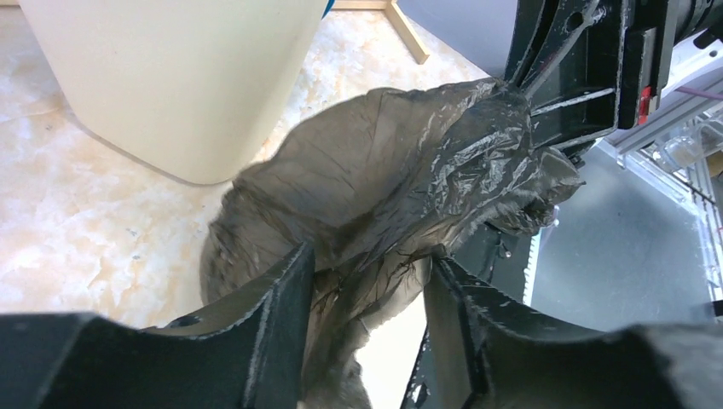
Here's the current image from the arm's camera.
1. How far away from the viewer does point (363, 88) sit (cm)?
55.8cm.
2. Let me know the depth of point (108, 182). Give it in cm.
35.2cm.
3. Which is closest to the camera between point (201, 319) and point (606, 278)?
Point (201, 319).
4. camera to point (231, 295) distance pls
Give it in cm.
9.5cm.
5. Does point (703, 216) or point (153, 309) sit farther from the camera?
Point (703, 216).
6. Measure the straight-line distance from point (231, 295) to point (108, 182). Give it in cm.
33.9cm.
